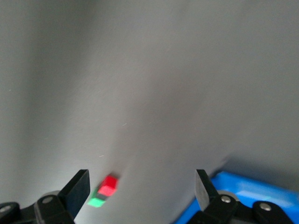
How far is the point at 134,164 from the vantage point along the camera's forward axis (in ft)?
1.626

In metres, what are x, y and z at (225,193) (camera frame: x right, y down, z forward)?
(0.047, 0.051, 0.113)

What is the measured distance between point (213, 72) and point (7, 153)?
548 millimetres

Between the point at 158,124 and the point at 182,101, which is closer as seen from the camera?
the point at 182,101

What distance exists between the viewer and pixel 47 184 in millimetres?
537

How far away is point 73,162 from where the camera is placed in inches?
19.33

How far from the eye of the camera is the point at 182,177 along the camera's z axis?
1.719 ft

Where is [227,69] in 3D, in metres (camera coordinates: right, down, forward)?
(0.152, -0.086, 0.357)

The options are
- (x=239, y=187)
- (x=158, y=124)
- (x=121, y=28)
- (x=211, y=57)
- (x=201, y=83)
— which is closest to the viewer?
(x=121, y=28)

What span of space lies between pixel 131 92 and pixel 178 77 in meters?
0.101

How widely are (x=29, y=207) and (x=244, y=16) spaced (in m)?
0.380

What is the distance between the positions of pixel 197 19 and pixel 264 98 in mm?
226

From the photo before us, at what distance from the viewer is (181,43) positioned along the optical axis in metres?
0.331

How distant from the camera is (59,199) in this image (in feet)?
0.370

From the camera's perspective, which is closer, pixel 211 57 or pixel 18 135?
pixel 211 57

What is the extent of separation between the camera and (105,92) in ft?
1.254

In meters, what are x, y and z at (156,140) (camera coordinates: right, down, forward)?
(0.014, 0.069, 0.451)

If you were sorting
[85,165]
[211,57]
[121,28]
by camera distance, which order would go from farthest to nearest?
[85,165], [211,57], [121,28]

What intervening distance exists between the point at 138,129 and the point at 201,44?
0.757 ft

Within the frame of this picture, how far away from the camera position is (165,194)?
0.566m

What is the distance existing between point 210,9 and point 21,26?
32.9 centimetres

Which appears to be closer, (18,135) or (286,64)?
(286,64)

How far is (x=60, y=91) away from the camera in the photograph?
1.248 ft
